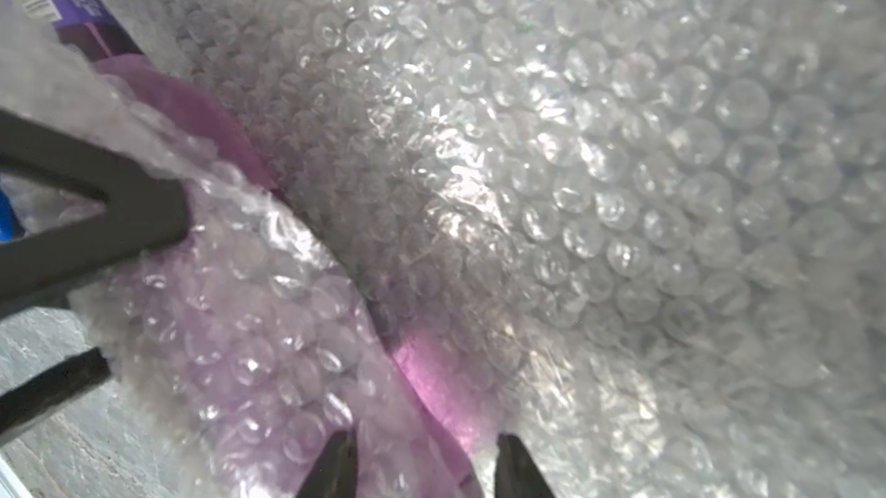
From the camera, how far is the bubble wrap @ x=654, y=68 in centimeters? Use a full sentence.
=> The bubble wrap @ x=654, y=68 sits 10.2 cm from the camera.
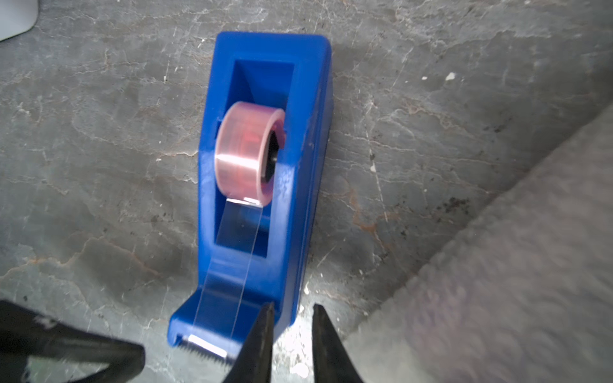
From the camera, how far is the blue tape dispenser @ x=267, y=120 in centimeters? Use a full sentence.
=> The blue tape dispenser @ x=267, y=120 sits 9.3 cm from the camera.
